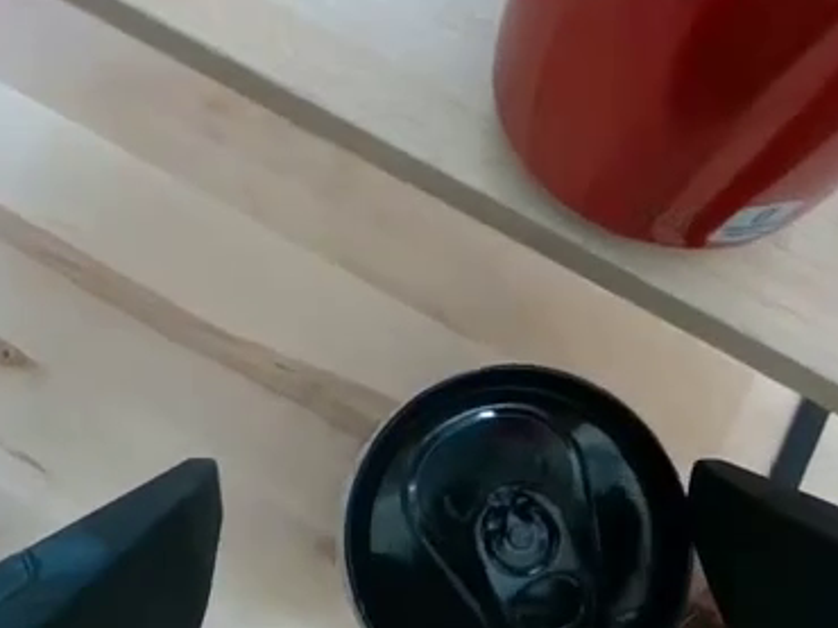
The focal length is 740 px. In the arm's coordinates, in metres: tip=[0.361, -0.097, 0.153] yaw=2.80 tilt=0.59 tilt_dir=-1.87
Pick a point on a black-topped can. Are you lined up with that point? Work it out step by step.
Black-topped can: pixel (515, 540)
Spot straight below the gripper: (471, 498)
Gap right in the image ~ 0.006 m
Gap up in the image ~ -0.006 m
Image right, in the arm's axes = (cos(yaw), sin(yaw)) = (cos(2.80), sin(2.80)) = (-0.942, 0.335)
Image up, in the arm's axes = (-sin(yaw), cos(yaw)) = (-0.335, -0.942)
Move = gap right * image right + gap up * image up = 0.006 * (-0.942, 0.335) + (-0.006) * (-0.335, -0.942) = (-0.004, 0.008) m
New position = tip + move = (0.361, -0.097) + (-0.004, 0.008) = (0.357, -0.089) m
Length of the move = sqrt((-0.004)**2 + 0.008**2) = 0.009 m
Lined up (within 0.02 m)? 0.009 < 0.02, so yes
